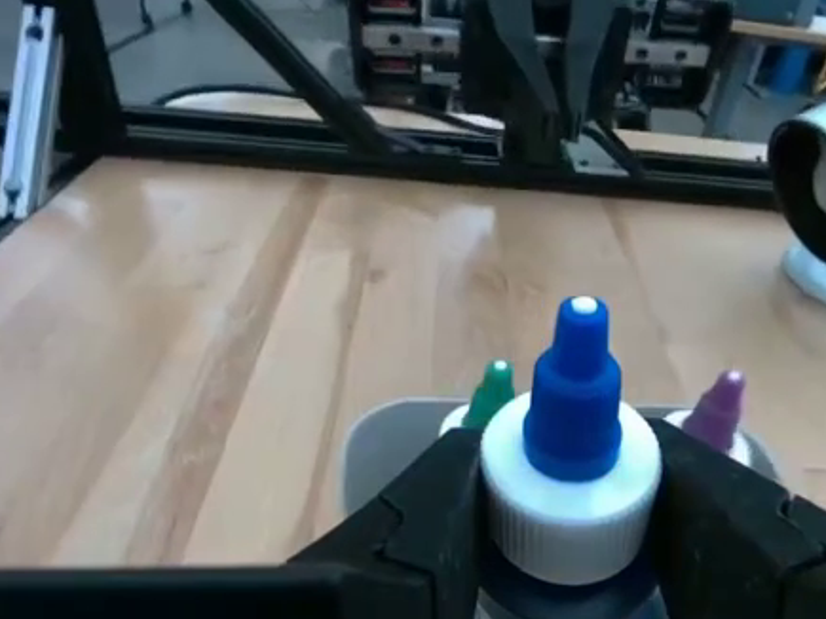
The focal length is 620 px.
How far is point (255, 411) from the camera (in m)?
0.300
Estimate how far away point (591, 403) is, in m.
0.081
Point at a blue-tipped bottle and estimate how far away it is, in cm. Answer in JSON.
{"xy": [568, 439], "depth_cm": 8.3}
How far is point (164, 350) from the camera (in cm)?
32.7
